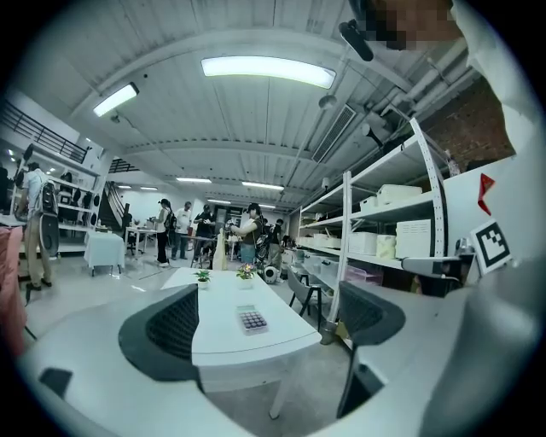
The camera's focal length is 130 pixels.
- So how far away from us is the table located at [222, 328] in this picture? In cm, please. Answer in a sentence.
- Along the camera's viewing axis, the table located at [222, 328] is 35.3 centimeters out.
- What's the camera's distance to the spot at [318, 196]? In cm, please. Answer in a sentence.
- The distance from the camera to the spot at [318, 196] is 426.4 centimeters.
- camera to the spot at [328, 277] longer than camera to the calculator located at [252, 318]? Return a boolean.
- True
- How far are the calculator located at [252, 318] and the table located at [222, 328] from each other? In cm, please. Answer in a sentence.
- Taking depth into account, the calculator located at [252, 318] and the table located at [222, 328] are 11.6 centimeters apart.
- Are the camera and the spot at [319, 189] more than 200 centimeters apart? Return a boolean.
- True
